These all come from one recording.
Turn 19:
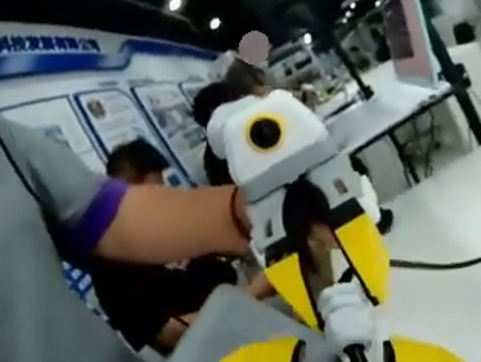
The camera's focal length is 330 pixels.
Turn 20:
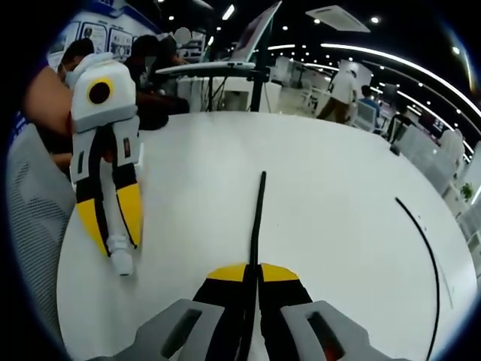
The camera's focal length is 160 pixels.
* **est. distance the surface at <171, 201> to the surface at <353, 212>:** 0.236 m.
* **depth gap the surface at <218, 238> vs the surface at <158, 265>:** 0.031 m.
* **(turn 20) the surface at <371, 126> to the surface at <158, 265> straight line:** 2.929 m.
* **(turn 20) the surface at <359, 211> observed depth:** 0.188 m.
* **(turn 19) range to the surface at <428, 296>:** 0.322 m.
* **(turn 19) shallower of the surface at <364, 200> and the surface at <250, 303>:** The surface at <364, 200>.
